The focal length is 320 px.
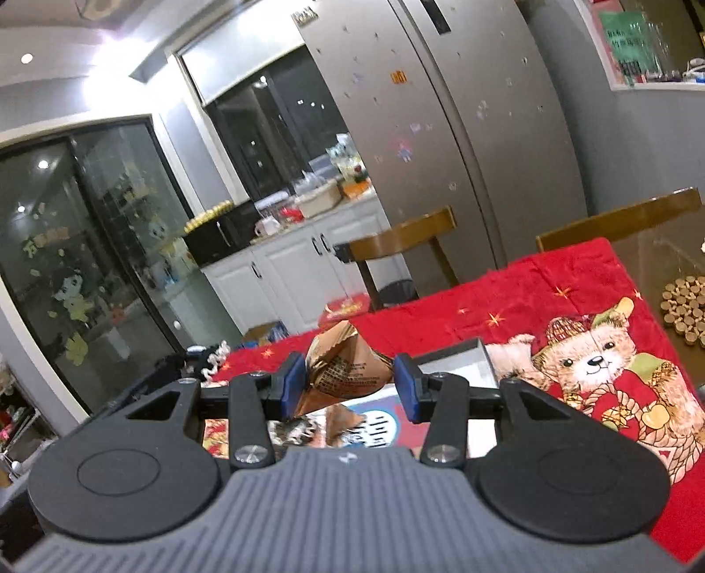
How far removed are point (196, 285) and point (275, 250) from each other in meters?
0.790

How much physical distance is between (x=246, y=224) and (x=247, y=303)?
0.547 meters

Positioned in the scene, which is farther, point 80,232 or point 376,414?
point 80,232

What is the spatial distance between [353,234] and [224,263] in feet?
2.972

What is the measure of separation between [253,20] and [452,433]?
2.604 metres

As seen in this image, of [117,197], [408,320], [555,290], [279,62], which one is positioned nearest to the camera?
[555,290]

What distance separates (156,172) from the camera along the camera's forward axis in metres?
2.113

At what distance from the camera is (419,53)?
3.538 feet

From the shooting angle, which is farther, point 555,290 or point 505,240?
point 505,240

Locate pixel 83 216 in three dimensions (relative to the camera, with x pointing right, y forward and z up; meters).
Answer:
(-1.581, 1.458, 0.374)

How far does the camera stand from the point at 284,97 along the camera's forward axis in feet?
6.615

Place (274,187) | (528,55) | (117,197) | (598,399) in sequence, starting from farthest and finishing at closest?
(274,187) > (117,197) > (528,55) > (598,399)

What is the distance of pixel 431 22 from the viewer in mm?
1002

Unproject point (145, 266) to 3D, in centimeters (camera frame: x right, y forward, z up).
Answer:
(-133.6, 186.1, 8.3)

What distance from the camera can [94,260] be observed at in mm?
1490

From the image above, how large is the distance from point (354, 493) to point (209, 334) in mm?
2499

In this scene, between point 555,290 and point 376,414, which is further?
point 555,290

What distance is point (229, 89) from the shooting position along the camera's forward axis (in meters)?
2.000

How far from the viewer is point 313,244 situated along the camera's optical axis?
1.930 meters

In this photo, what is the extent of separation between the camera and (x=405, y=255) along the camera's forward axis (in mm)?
1517

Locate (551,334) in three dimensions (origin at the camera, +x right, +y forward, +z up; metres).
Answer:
(0.271, 0.378, -0.074)

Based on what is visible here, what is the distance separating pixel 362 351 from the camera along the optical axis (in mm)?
138

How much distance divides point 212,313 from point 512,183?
218.2cm
